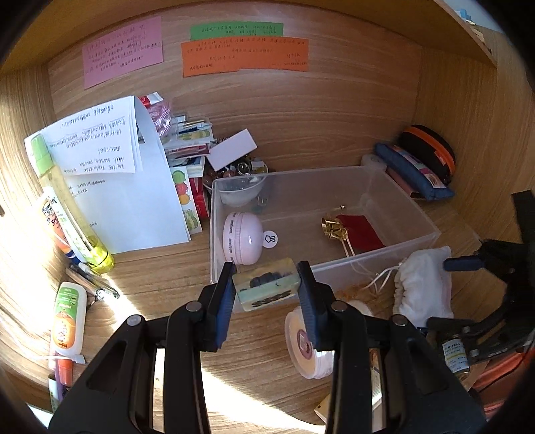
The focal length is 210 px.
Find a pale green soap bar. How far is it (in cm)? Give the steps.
Pixel: (266, 287)
Edges: (236, 295), (298, 273)
Apparent size = √((298 - 236)² + (295 - 273)²) = 66 px
Real size ≈ 3.4 cm
Depth = focal length × real size / apparent size = 210 × 3.4 / 66 = 10.8 cm
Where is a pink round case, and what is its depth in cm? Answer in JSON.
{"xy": [242, 239], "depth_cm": 21.3}
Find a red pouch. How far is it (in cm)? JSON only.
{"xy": [359, 230], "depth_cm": 26.4}
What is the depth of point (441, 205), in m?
0.342
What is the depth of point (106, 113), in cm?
11.7
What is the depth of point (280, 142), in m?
0.367
